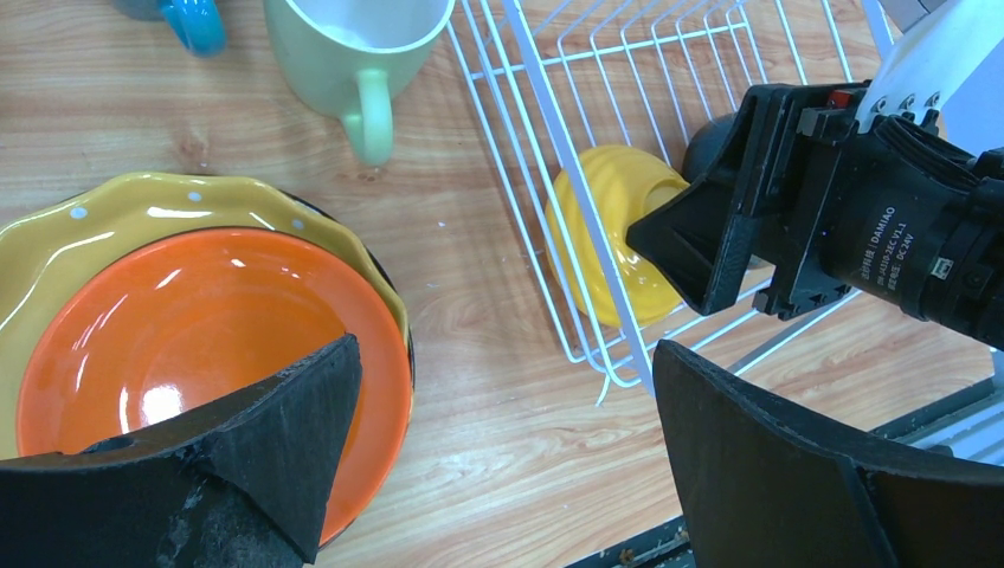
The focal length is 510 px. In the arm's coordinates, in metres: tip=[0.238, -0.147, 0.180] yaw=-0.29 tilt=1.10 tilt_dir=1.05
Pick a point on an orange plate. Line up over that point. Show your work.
Orange plate: pixel (224, 301)
Spot straight below the gripper: (409, 357)
Offset right in the image ≈ -0.086 m
Offset up in the image ≈ 0.025 m
Image right, in the arm's axes = (cos(yaw), sin(yaw)) = (cos(-0.29), sin(-0.29)) = (0.958, -0.286)
Image up, in the arm's axes = (-sin(yaw), cos(yaw)) = (0.286, 0.958)
Move = offset right × image right + offset up × image up = -0.086 × (0.958, -0.286) + 0.025 × (0.286, 0.958) = (-0.075, 0.049) m
New position = tip + move = (0.238, -0.147) + (-0.075, 0.049) = (0.163, -0.098) m
Distance to move = √((-0.075)² + 0.049²) = 0.090 m
Already lined up (within 0.02 m)? 0.090 ≥ 0.02, so no
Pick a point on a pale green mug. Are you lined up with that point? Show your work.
Pale green mug: pixel (349, 44)
Spot straight below the gripper: (409, 357)
Offset right in the image ≈ -0.043 m
Offset up in the image ≈ 0.127 m
Image right, in the arm's axes = (cos(yaw), sin(yaw)) = (cos(-0.29), sin(-0.29)) = (0.958, -0.286)
Image up, in the arm's axes = (-sin(yaw), cos(yaw)) = (0.286, 0.958)
Move = offset right × image right + offset up × image up = -0.043 × (0.958, -0.286) + 0.127 × (0.286, 0.958) = (-0.005, 0.134) m
New position = tip + move = (0.238, -0.147) + (-0.005, 0.134) = (0.233, -0.013) m
Distance to move = √((-0.005)² + 0.134²) = 0.134 m
Lined up (within 0.02 m)? 0.134 ≥ 0.02, so no
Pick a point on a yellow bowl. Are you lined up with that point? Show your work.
Yellow bowl: pixel (632, 180)
Spot straight below the gripper: (409, 357)
Offset right in the image ≈ 0.125 m
Offset up in the image ≈ 0.107 m
Image right, in the arm's axes = (cos(yaw), sin(yaw)) = (cos(-0.29), sin(-0.29)) = (0.958, -0.286)
Image up, in the arm's axes = (-sin(yaw), cos(yaw)) = (0.286, 0.958)
Move = offset right × image right + offset up × image up = 0.125 × (0.958, -0.286) + 0.107 × (0.286, 0.958) = (0.150, 0.067) m
New position = tip + move = (0.238, -0.147) + (0.150, 0.067) = (0.388, -0.080) m
Distance to move = √(0.150² + 0.067²) = 0.164 m
Lined up (within 0.02 m)? 0.164 ≥ 0.02, so no
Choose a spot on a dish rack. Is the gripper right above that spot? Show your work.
Dish rack: pixel (594, 71)
Spot straight below the gripper: (409, 357)
Offset right in the image ≈ 0.144 m
Offset up in the image ≈ 0.220 m
Image right, in the arm's axes = (cos(yaw), sin(yaw)) = (cos(-0.29), sin(-0.29)) = (0.958, -0.286)
Image up, in the arm's axes = (-sin(yaw), cos(yaw)) = (0.286, 0.958)
Move = offset right × image right + offset up × image up = 0.144 × (0.958, -0.286) + 0.220 × (0.286, 0.958) = (0.201, 0.170) m
New position = tip + move = (0.238, -0.147) + (0.201, 0.170) = (0.439, 0.023) m
Distance to move = √(0.201² + 0.170²) = 0.263 m
Lined up (within 0.02 m)? 0.263 ≥ 0.02, so no
